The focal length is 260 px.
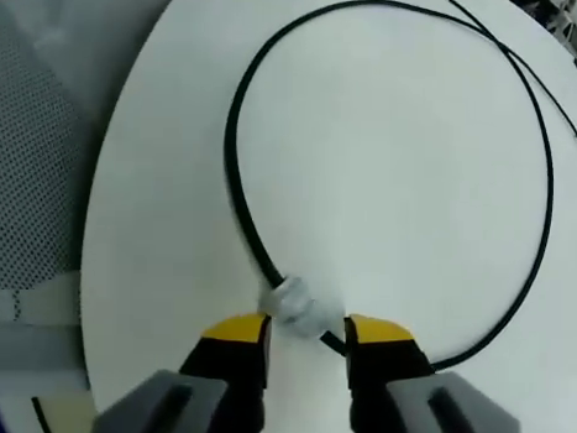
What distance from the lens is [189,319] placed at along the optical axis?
0.125m

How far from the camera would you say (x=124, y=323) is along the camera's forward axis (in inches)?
4.71

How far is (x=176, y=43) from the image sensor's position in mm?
161

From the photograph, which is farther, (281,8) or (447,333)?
(281,8)

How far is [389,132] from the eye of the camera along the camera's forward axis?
157 millimetres

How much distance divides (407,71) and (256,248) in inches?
7.08

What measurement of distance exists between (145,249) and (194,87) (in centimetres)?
10.8

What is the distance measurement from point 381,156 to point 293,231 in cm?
7.3

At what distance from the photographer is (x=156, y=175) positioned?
0.456 ft

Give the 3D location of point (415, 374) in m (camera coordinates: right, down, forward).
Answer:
(0.037, 0.048, 0.061)

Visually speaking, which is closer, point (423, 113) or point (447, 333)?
point (447, 333)

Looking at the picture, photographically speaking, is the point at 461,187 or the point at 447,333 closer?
the point at 447,333

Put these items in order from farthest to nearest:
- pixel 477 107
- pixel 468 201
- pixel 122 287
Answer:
pixel 477 107
pixel 468 201
pixel 122 287

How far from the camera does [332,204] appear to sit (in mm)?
144

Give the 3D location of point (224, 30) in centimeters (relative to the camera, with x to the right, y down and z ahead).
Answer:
(-5.6, -14.8, 16.7)

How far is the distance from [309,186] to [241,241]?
48mm

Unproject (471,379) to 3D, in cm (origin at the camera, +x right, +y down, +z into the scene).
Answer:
(12.7, 12.1, 12.5)

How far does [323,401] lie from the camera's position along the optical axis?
12.0cm

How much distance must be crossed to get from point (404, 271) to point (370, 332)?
0.062m

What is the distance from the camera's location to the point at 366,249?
140 mm

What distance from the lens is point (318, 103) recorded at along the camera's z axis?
0.157m

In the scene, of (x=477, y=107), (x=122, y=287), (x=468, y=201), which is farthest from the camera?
(x=477, y=107)

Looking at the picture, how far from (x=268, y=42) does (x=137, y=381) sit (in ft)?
0.805
